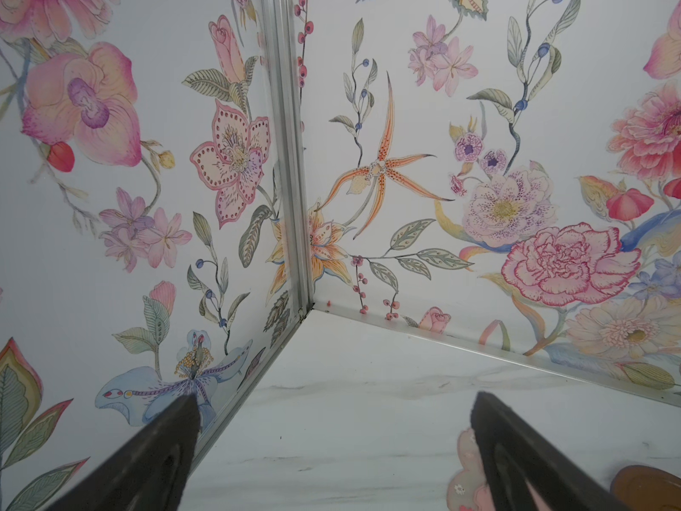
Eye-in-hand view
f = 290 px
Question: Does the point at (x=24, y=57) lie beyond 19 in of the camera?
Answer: no

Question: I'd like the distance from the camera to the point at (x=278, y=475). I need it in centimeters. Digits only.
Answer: 34

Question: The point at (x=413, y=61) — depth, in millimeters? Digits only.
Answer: 394

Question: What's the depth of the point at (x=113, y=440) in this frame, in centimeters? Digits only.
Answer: 31

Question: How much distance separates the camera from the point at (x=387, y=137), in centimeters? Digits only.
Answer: 45

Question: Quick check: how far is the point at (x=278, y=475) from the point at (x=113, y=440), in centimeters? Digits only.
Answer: 18

